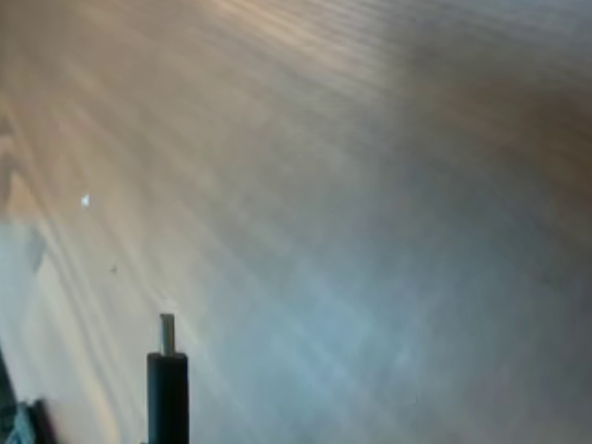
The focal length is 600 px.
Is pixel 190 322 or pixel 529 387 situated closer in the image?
pixel 529 387

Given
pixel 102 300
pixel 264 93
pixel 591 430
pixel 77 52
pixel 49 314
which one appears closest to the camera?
pixel 591 430

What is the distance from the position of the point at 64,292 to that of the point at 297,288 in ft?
0.886

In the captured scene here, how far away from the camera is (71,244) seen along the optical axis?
0.424 m

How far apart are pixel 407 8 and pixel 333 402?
134 millimetres

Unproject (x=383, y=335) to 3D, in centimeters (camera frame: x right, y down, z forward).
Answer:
(2.7, 3.7, 20.4)

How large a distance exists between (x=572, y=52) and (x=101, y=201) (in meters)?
0.292

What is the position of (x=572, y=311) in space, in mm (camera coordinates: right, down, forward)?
(66, 22, 161)

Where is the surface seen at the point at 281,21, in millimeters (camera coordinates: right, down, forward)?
(-7, -80, 249)

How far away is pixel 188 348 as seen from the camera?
29.6 centimetres

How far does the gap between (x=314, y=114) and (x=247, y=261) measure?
69mm

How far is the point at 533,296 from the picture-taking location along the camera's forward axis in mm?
169

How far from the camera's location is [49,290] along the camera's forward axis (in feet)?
1.513

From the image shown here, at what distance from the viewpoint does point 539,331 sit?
6.57 inches

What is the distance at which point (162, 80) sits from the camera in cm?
32.2

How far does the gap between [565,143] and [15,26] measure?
531 mm

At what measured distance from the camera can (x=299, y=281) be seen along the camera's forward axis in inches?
9.25

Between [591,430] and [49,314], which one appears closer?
[591,430]

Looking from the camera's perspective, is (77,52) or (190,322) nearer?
(190,322)

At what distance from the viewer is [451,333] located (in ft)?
0.608

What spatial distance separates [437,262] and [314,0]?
0.109m

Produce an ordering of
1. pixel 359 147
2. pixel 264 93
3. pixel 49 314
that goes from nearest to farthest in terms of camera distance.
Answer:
pixel 359 147 < pixel 264 93 < pixel 49 314

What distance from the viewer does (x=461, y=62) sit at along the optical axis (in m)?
0.187
